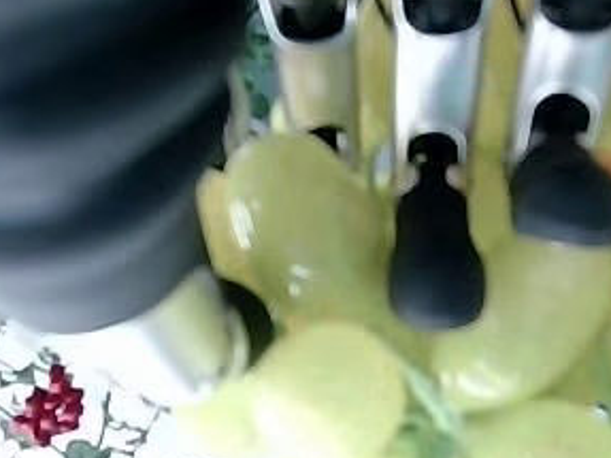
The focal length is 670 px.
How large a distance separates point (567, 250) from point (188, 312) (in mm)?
57

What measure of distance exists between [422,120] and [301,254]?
3.2 centimetres

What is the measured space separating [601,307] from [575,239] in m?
0.013

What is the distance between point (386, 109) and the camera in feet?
0.488

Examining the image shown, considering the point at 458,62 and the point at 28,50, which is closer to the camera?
the point at 28,50

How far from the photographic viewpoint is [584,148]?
0.341 feet

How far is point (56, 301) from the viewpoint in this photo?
6.7 cm

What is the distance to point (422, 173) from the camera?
0.114m

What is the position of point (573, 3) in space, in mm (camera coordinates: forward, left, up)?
(99, -38, 31)

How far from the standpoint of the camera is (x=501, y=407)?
10.5 cm

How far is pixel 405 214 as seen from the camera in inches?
4.18

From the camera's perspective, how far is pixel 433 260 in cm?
9.7

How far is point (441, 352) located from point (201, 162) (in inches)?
2.17

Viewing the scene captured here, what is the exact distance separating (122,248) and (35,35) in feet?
0.071

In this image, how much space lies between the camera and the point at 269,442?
10.6 cm

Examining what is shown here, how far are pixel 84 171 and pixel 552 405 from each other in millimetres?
79

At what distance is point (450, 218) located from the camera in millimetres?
103

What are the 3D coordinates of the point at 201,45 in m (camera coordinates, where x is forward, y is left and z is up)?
(0.061, 0.009, 0.015)

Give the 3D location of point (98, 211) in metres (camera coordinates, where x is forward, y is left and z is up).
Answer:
(0.062, 0.019, 0.001)
